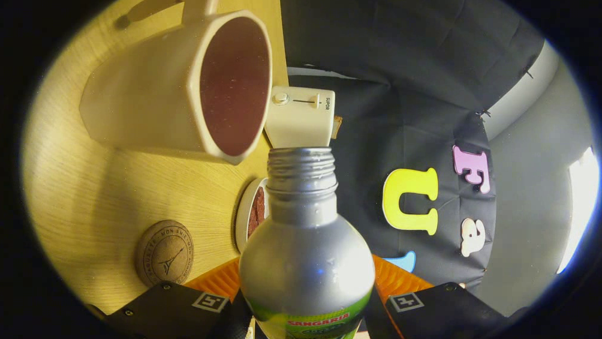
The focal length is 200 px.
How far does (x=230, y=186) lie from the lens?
288 mm

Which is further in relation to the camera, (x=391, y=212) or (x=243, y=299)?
(x=391, y=212)

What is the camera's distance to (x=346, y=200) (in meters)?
0.70

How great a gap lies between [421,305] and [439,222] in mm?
855

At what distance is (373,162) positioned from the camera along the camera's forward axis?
2.464 ft

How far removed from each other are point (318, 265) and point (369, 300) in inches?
1.77

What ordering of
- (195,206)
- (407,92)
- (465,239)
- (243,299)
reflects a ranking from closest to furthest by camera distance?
(243,299) < (195,206) < (465,239) < (407,92)

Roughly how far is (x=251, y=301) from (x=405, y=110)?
1049mm

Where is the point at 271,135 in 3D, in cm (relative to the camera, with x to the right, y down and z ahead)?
(-6.9, -9.0, 45.0)

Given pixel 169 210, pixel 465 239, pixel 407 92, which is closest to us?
pixel 169 210

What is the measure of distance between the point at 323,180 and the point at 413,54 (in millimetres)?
1044

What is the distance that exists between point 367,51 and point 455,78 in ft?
1.81

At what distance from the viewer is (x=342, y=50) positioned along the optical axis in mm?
754

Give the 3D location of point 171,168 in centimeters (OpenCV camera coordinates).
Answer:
(-11.7, -0.2, 15.0)

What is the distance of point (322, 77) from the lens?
913 mm

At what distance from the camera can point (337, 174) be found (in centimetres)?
73.1

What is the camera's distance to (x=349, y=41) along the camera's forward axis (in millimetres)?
701

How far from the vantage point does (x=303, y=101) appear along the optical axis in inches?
16.11

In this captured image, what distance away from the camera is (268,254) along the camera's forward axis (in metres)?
0.07

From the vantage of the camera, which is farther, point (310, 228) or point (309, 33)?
point (309, 33)

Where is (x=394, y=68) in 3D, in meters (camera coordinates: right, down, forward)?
(0.469, -0.598, 0.794)

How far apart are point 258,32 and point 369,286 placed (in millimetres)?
145

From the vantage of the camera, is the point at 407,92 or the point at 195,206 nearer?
the point at 195,206
